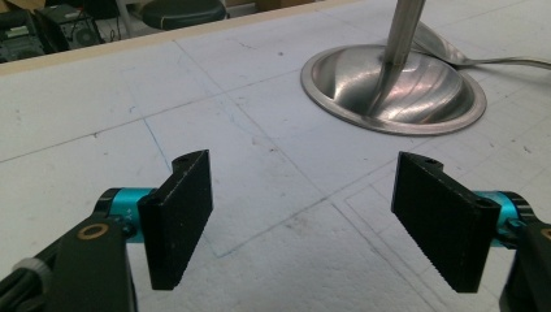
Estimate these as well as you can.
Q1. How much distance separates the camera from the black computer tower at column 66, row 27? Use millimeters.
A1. 1185

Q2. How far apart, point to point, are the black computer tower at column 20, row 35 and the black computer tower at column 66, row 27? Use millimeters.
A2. 198

